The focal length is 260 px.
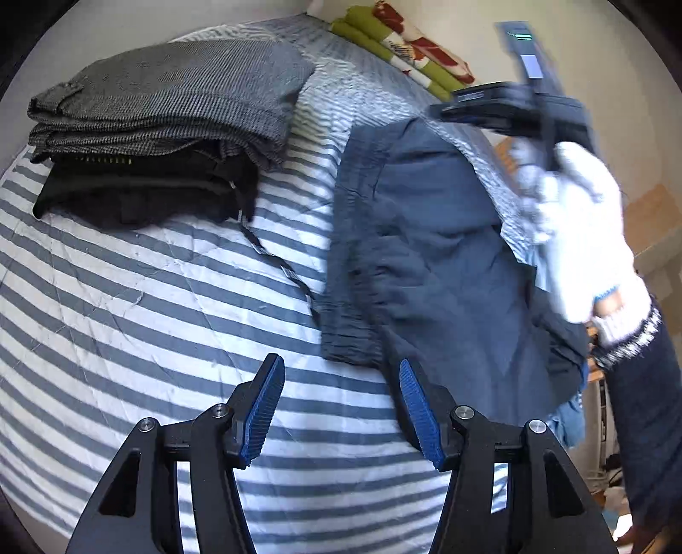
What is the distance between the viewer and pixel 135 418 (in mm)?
116

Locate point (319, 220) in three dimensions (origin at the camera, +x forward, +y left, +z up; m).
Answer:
(0.267, 0.023, 0.071)

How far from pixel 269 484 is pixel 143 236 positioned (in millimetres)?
212

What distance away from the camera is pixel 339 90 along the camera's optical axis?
468 millimetres

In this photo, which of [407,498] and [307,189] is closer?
[407,498]

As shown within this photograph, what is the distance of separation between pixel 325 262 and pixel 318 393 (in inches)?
4.72

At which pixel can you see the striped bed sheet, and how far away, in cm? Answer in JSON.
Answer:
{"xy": [149, 298], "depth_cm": 15.1}

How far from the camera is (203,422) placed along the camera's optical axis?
0.220 feet

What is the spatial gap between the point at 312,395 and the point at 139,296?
15.0 centimetres

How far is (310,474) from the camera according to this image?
6.33 inches

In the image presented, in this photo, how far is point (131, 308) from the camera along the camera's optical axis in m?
0.142

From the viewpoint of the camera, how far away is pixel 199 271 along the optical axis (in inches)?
7.07

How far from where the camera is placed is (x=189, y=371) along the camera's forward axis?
0.149m

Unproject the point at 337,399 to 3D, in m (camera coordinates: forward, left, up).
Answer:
(0.199, 0.003, -0.089)

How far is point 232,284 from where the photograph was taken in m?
0.191

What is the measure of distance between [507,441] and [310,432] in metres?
0.150

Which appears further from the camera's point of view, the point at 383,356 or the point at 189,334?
the point at 383,356
